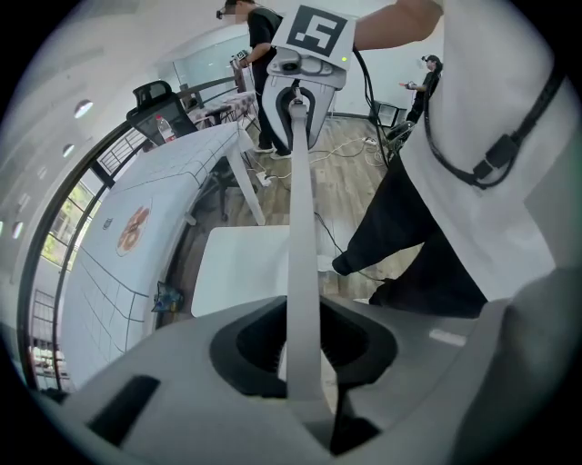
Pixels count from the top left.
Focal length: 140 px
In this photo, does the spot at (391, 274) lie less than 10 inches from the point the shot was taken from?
nope
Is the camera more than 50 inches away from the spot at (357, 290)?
nope
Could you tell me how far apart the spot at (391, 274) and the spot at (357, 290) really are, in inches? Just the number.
11.6
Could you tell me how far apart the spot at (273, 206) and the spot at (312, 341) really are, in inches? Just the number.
47.0
